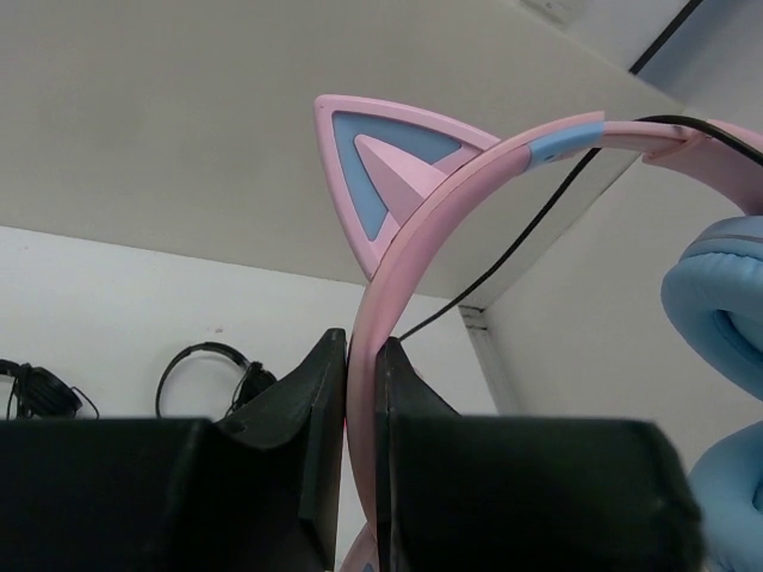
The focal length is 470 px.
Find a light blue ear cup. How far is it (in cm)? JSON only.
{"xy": [713, 288], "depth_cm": 14.9}
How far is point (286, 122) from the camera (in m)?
0.615
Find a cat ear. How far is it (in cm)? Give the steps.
Pixel: (388, 154)
Edge pixels: (317, 99), (424, 200)
Size in the image = √((424 − 317)² + (200 − 99)²) = 147 px
True size ≈ 4.4 cm
Distance from the camera = focal length × true size / size in the image = 470 × 4.4 / 147 = 14.1 cm
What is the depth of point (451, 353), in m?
0.940
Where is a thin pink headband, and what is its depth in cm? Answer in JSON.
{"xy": [427, 197], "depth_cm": 13.1}
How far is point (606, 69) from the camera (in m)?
0.644
